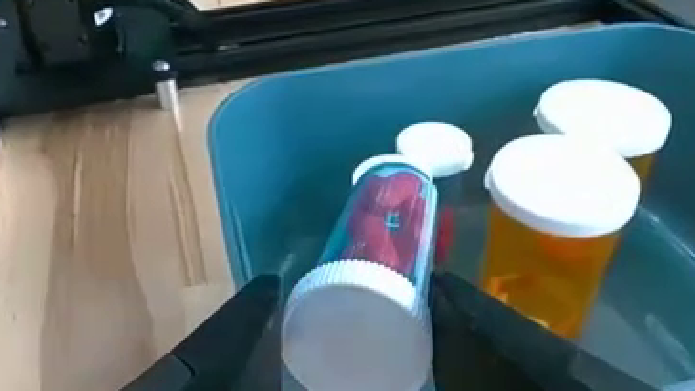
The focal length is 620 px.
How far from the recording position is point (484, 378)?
0.080 meters

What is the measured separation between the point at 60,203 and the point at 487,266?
0.210 m

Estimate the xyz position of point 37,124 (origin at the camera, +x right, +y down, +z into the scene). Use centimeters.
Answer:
(-18.7, -4.3, 36.1)

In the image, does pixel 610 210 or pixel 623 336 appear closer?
pixel 610 210

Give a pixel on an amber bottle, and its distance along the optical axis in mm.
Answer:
(556, 243), 202 mm

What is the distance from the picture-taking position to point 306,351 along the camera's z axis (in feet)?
0.341

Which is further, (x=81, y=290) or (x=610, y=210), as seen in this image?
(x=81, y=290)

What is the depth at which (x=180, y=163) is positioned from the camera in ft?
1.078

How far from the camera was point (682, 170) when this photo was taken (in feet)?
0.879

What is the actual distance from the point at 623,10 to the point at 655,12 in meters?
0.021

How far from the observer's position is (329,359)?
104mm

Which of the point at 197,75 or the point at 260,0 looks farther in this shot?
the point at 260,0

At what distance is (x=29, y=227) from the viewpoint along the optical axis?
0.288m

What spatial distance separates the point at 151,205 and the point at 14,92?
0.397 feet

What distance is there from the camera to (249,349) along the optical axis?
0.074m

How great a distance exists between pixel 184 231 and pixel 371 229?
18.6 cm

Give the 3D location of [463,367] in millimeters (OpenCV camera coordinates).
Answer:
(16, 24, 86)

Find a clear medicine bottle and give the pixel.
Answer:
[373,243]

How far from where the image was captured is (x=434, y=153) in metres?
0.215

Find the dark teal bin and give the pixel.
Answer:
[674, 288]
